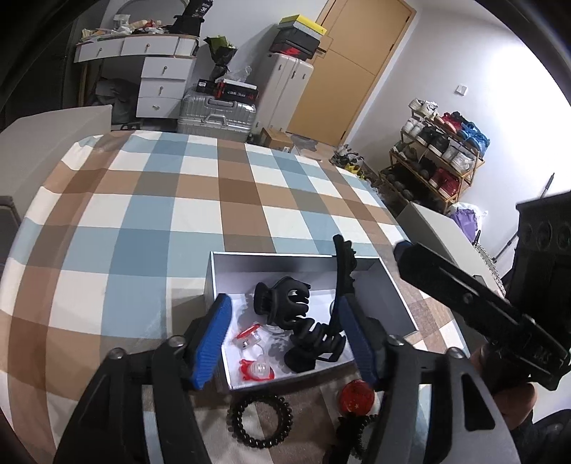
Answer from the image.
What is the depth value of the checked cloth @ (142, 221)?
21.8cm.

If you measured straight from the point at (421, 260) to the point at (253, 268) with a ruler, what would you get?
13.0cm.

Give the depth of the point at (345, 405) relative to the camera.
15.8cm.

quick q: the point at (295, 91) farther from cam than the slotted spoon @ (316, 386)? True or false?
Not visible.

